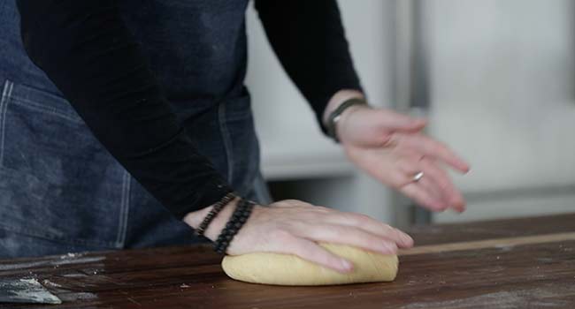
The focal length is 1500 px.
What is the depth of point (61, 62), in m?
1.425
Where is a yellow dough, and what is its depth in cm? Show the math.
Position in the image: (310, 270)
Edge pixels: (224, 268), (397, 265)
Size in pixels = √((397 − 224)² + (268 − 265)²) = 173 px
True size ≈ 16.2 cm
Distance = focal length × true size / size in pixels = 1500 × 16.2 / 173 = 140.5 cm
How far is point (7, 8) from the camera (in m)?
1.688
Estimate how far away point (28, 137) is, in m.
1.696
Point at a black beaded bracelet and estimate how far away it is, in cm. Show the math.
Position in the image: (233, 225)
Edge pixels: (217, 252), (249, 201)
Size in pixels = √((249 − 217)² + (252 − 201)²) = 60 px
True size ≈ 5.8 cm
Distance = focal length × true size / size in pixels = 1500 × 5.8 / 60 = 145.0 cm
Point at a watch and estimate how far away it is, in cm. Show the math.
Position in the image: (338, 116)
Edge pixels: (327, 134), (355, 98)
Size in pixels = √((355 − 327)² + (134 − 98)²) = 46 px
True size ≈ 5.5 cm
Distance = focal length × true size / size in pixels = 1500 × 5.5 / 46 = 179.3 cm
